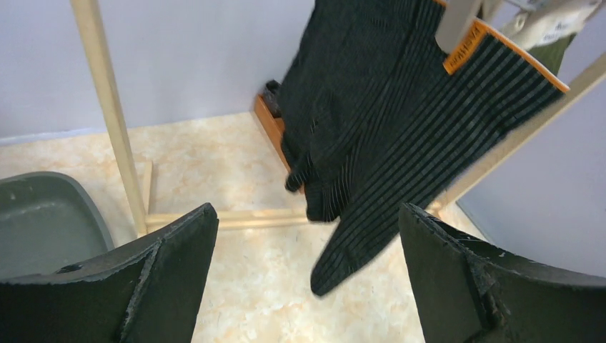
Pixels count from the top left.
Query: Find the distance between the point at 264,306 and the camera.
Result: Close to 486 millimeters.
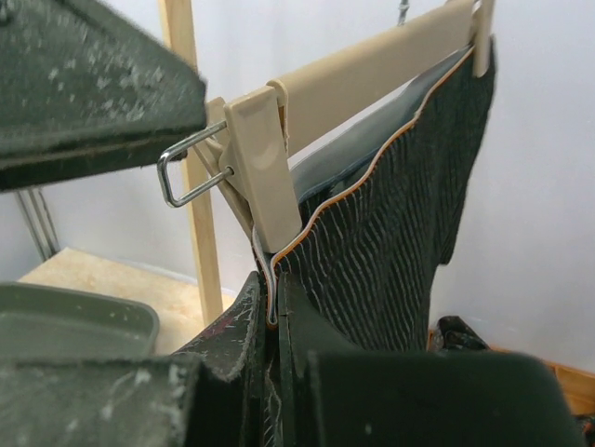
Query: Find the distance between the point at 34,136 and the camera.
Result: Close to 65 millimeters.
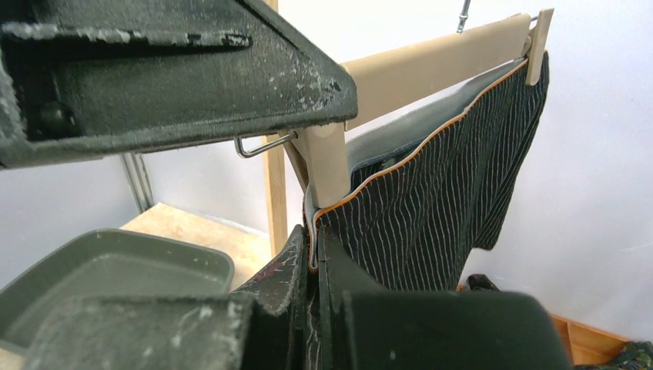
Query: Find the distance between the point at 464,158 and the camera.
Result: Close to 196 millimeters.
